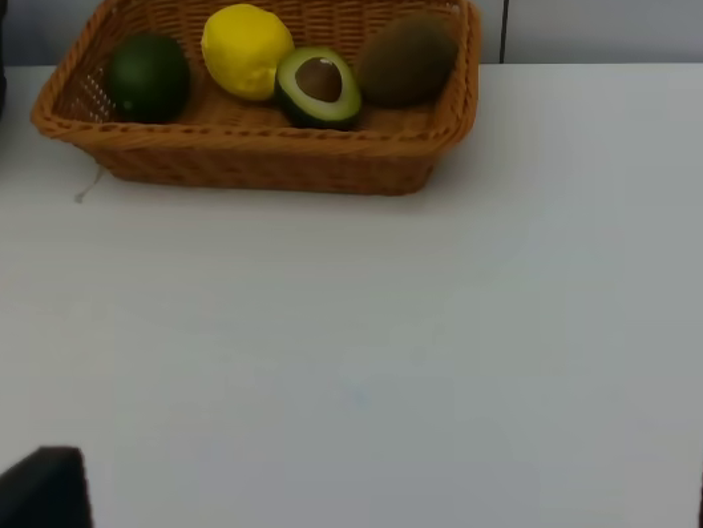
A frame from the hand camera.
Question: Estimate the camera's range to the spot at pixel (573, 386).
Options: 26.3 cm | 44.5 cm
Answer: 44.5 cm

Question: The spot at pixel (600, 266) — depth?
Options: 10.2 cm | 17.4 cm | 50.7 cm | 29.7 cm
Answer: 50.7 cm

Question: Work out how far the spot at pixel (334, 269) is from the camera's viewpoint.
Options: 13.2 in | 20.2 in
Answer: 20.2 in

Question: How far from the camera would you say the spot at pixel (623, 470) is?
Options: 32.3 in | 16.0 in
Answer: 16.0 in

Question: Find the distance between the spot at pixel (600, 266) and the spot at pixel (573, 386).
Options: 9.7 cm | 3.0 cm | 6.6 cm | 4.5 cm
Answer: 9.7 cm

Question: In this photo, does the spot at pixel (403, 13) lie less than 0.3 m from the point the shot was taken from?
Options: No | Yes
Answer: No

